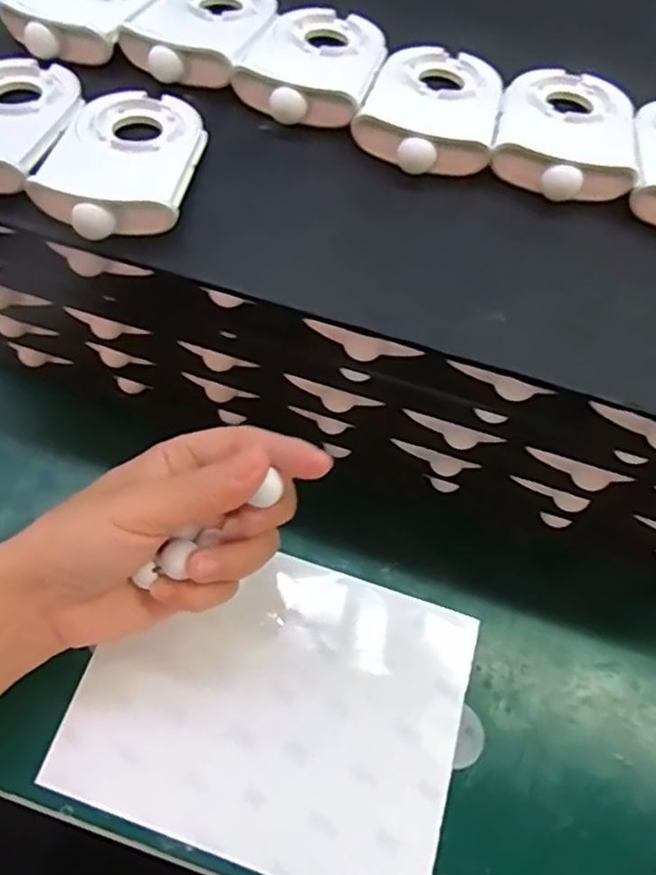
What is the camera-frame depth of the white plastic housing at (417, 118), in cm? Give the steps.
Edges: (351, 122), (496, 122)
Physical size across the view: about 6.5 cm
Size in pixels = 496 - 351 = 145 px
Focal length: about 670 px
Distance from the camera = focal length * physical size / size in pixels = 670 * 6.5 / 145 = 30.0 cm
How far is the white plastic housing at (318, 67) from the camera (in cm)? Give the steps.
Edges: (234, 67), (379, 67)
Physical size across the view: about 6.6 cm
Size in pixels = 379 - 234 = 145 px
Distance from the camera = focal length * physical size / size in pixels = 670 * 6.6 / 145 = 30.5 cm
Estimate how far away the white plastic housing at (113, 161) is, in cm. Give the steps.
Edges: (28, 177), (192, 177)
Physical size across the view: about 6.7 cm
Size in pixels = 192 - 28 = 164 px
Distance from the camera = focal length * physical size / size in pixels = 670 * 6.7 / 164 = 27.4 cm
